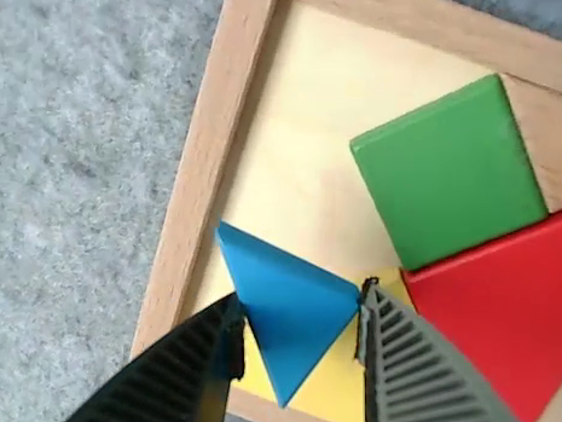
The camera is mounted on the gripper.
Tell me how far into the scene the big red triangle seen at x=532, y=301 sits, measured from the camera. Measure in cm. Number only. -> 13.5
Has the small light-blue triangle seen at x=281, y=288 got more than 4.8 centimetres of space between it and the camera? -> Yes
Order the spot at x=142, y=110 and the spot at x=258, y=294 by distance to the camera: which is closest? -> spot at x=258, y=294
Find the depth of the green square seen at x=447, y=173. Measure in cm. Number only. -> 12.6
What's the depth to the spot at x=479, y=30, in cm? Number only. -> 11.7
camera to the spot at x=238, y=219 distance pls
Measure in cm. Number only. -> 14.5
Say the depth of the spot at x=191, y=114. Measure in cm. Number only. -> 14.0
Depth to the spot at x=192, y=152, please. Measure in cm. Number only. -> 13.4
